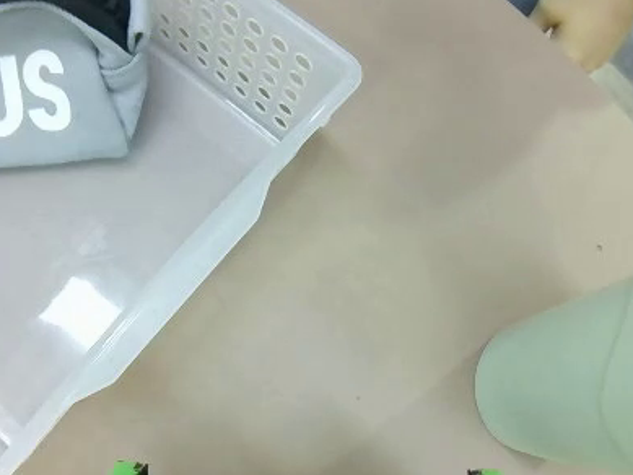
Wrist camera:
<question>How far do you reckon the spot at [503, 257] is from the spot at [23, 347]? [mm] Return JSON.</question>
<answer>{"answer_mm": 216}</answer>
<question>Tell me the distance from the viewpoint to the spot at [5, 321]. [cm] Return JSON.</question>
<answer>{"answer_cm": 23.7}</answer>
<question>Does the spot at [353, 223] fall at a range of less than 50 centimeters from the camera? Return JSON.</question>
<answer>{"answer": true}</answer>
